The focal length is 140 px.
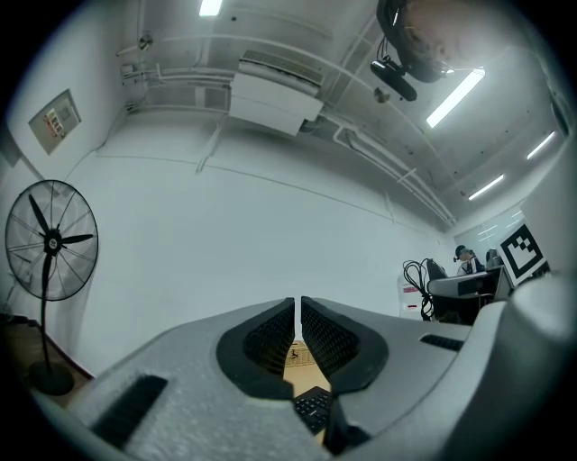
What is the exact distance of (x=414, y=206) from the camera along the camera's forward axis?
255.9 centimetres

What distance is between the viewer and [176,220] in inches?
32.67

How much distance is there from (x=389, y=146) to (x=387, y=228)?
1.772 m

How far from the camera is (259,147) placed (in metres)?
1.479

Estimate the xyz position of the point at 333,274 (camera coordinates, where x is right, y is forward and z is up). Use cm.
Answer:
(36.0, 112.5, -38.1)

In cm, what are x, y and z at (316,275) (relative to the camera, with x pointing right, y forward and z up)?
(20.5, 106.6, -37.2)

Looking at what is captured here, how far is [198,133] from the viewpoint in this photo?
3.948 feet

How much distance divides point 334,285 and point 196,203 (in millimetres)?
1311

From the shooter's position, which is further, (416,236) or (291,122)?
(416,236)

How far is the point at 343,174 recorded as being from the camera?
1853 mm

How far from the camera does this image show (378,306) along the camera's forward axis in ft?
3.798

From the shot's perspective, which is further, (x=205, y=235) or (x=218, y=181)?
(x=218, y=181)

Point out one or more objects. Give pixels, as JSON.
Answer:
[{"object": "standing fan", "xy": [50, 243]}]

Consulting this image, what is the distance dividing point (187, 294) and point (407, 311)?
83.12 inches

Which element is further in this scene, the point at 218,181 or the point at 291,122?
the point at 291,122

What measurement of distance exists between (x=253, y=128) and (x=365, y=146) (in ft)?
4.985

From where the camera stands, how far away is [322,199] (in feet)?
4.720

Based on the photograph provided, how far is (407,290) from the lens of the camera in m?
1.247
